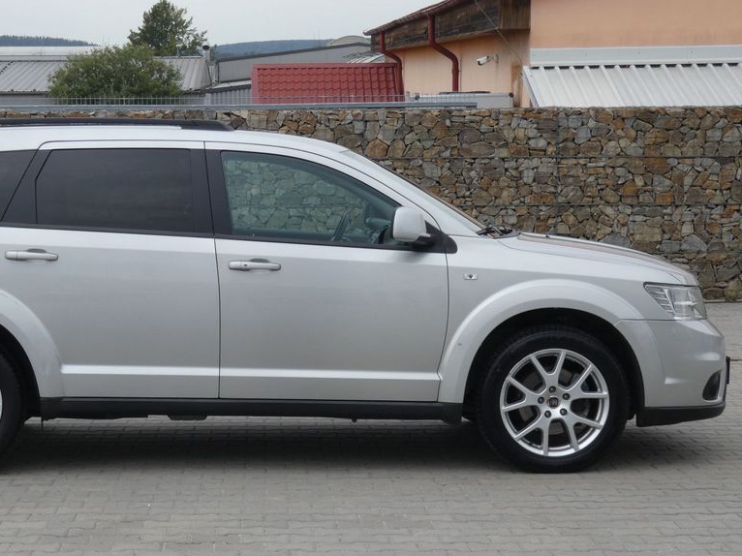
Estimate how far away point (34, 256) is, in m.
8.149
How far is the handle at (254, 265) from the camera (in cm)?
822.4
